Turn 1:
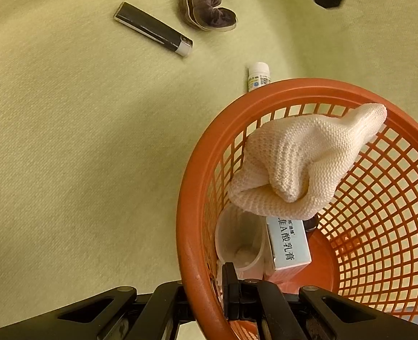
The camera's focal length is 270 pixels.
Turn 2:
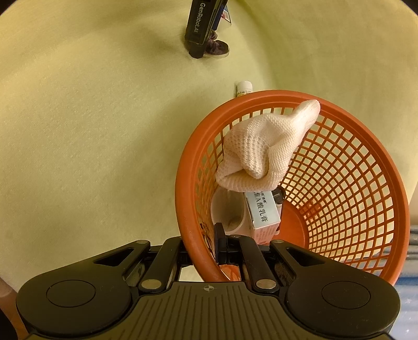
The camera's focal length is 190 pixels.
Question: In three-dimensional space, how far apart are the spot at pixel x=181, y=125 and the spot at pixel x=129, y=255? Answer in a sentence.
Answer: The actual distance between the spot at pixel x=181, y=125 and the spot at pixel x=129, y=255 is close to 168 millimetres.

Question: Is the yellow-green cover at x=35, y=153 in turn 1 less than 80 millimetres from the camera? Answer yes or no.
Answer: no

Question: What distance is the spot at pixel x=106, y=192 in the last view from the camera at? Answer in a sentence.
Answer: The z-distance from the camera to the spot at pixel x=106, y=192 in the last view is 150 millimetres.

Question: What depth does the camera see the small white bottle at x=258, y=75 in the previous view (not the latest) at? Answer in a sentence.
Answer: The camera is separated from the small white bottle at x=258, y=75 in the previous view (not the latest) by 309 millimetres.

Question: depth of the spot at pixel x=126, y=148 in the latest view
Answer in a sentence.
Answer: The distance from the camera to the spot at pixel x=126, y=148 in the latest view is 163 millimetres.

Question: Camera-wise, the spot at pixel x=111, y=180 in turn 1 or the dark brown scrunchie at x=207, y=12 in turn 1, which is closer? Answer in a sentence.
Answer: Looking at the spot at pixel x=111, y=180 in turn 1 and the dark brown scrunchie at x=207, y=12 in turn 1, the camera sits closer to the spot at pixel x=111, y=180 in turn 1.

